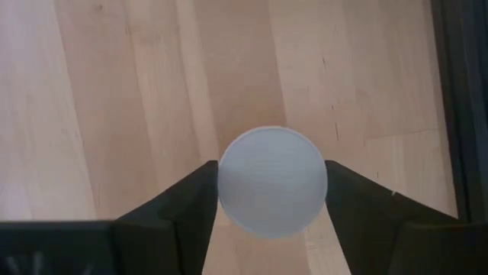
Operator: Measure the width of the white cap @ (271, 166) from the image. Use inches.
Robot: About 1.6 in
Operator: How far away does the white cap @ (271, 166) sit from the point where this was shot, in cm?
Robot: About 9.7 cm
